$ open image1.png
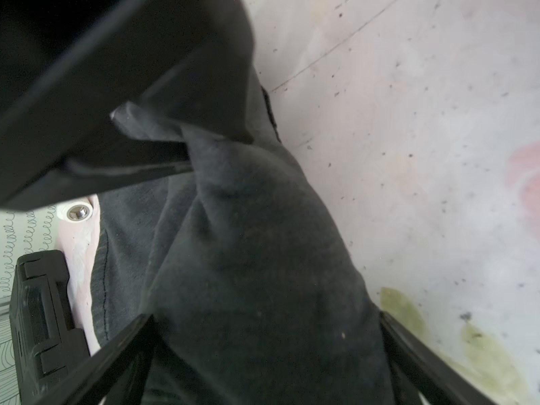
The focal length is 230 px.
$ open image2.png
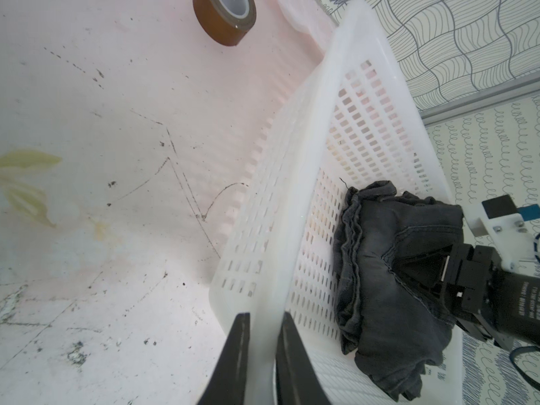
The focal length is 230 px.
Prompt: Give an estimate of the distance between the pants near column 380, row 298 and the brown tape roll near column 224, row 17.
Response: 30.3 centimeters

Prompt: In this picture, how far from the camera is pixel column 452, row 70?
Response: 49.3 centimeters

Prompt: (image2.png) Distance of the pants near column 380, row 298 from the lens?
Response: 24.8 centimeters

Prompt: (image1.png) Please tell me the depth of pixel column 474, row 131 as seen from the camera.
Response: 9.6 centimeters

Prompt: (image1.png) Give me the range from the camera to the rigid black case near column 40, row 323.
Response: 35.6 centimeters

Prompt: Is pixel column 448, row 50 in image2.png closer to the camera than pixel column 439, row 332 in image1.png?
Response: nope

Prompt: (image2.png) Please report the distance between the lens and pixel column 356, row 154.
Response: 29.1 centimeters

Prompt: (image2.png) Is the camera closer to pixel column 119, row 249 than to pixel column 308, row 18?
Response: yep

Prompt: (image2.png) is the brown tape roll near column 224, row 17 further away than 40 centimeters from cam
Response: nope

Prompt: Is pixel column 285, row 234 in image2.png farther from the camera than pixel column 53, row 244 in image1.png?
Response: nope

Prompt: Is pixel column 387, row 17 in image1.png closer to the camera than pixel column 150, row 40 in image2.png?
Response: yep

